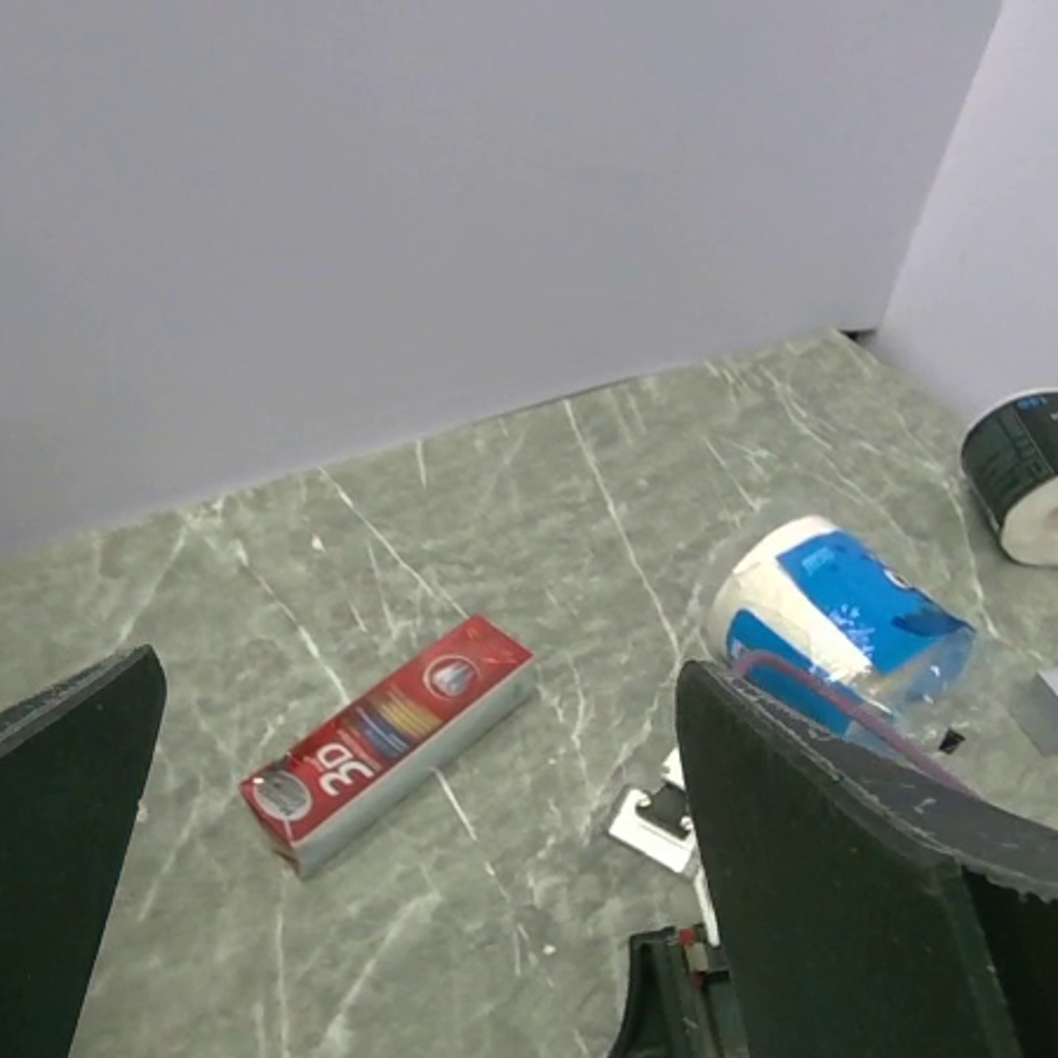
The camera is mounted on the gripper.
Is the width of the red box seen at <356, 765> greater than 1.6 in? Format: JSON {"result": true}
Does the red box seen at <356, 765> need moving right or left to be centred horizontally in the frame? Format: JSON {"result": "right"}
